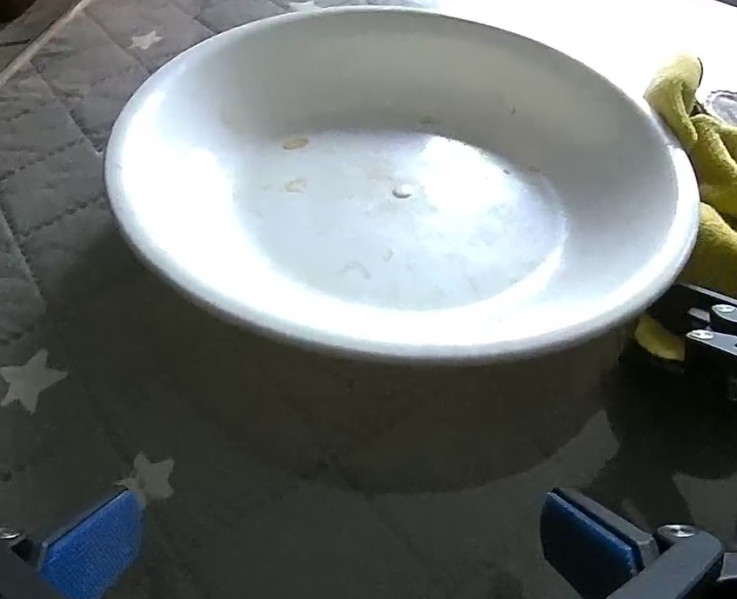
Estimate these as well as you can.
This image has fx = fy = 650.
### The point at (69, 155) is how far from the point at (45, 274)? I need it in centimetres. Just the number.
8.4

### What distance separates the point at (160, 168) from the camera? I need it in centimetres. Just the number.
23.5

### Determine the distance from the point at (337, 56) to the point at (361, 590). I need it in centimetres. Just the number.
24.7

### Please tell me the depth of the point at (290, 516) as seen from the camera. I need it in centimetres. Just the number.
17.8

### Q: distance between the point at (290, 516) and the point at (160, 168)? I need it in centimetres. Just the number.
13.8

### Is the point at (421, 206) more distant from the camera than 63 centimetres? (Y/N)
N

